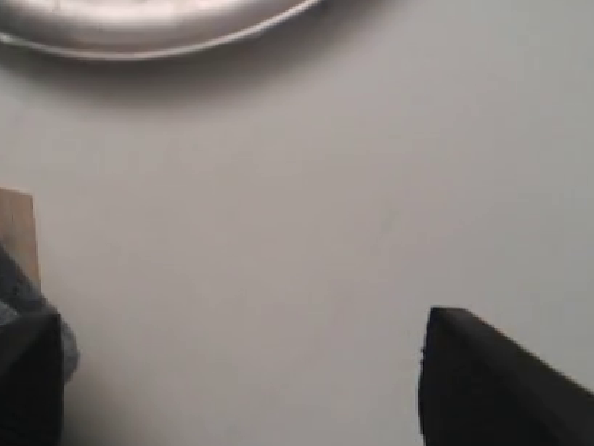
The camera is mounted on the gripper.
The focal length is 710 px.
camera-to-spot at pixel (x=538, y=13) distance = 23.7 cm
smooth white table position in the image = (x=353, y=175)
